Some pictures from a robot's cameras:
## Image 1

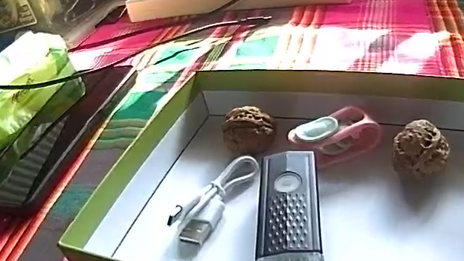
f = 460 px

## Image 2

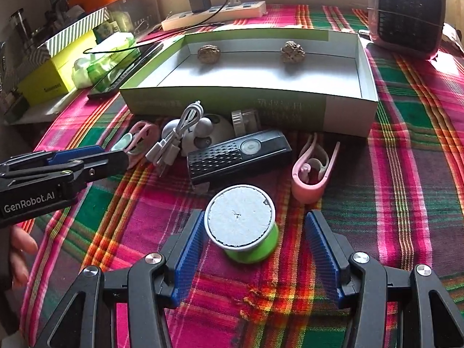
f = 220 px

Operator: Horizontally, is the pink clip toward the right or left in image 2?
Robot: right
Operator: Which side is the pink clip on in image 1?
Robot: right
